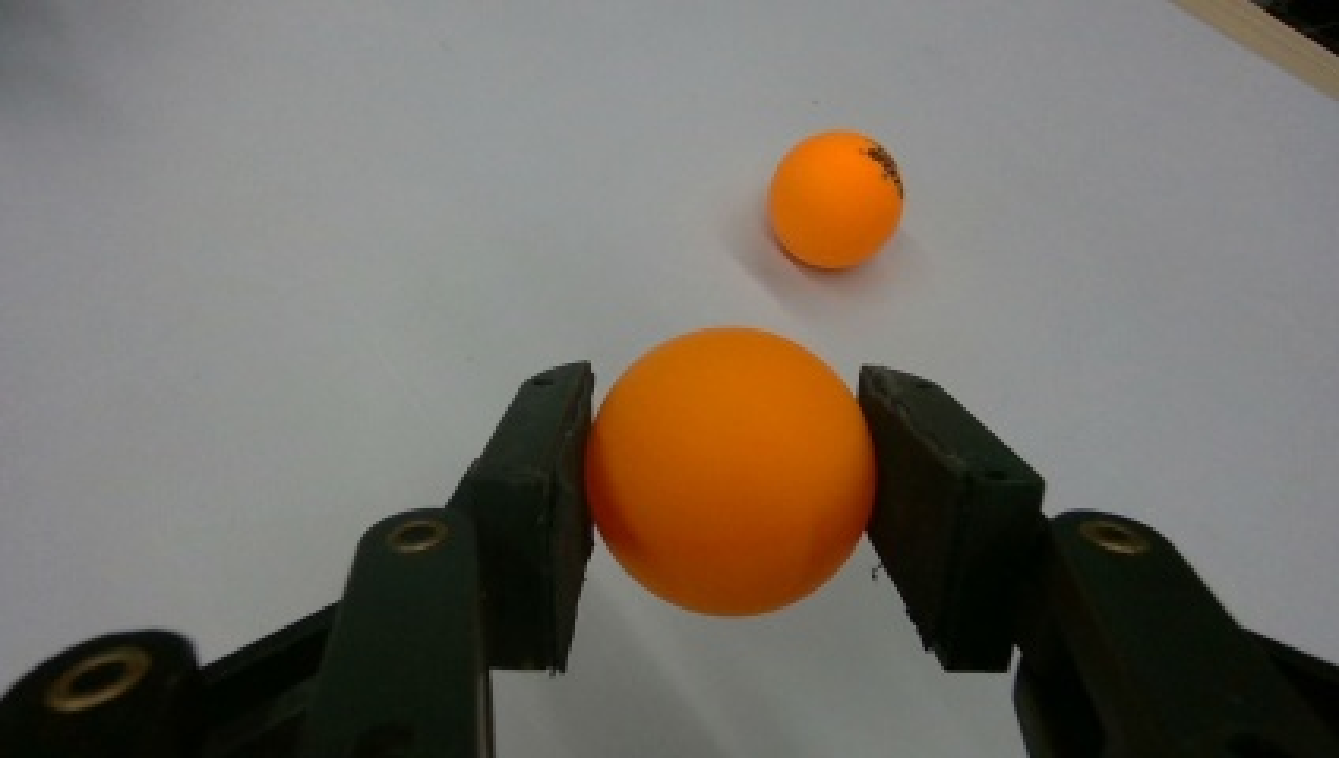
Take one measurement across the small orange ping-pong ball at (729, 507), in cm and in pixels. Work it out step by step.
Actual size: about 3.5 cm
Edge pixels: (729, 330), (729, 614)
Size in pixels = 614 - 330 = 284 px
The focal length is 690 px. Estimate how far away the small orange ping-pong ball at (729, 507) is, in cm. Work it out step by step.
Depth = focal length * actual size / size in pixels = 690 * 3.5 / 284 = 8.5 cm
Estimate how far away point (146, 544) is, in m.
0.154
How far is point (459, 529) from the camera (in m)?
0.070
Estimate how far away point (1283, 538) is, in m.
0.190
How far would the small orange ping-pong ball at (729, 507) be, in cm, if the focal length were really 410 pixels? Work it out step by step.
Depth = focal length * actual size / size in pixels = 410 * 3.5 / 284 = 5.1 cm
